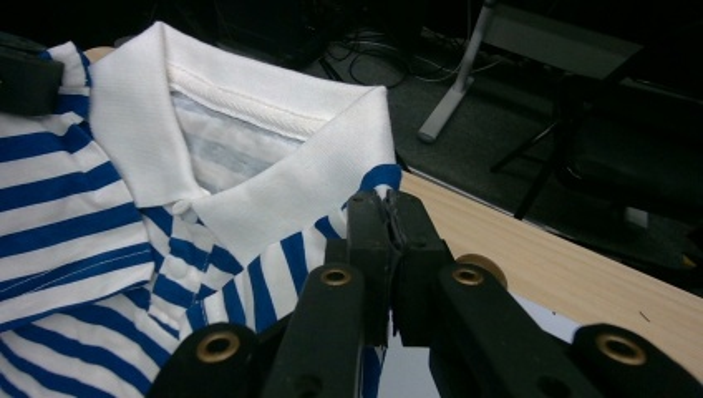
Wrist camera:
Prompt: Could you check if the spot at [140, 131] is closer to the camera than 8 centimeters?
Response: No

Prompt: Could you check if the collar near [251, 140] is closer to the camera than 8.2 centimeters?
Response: No

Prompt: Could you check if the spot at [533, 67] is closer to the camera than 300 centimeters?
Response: Yes

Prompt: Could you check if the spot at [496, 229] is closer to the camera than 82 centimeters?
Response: Yes

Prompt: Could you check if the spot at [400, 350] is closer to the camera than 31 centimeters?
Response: Yes

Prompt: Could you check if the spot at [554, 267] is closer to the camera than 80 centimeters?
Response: Yes

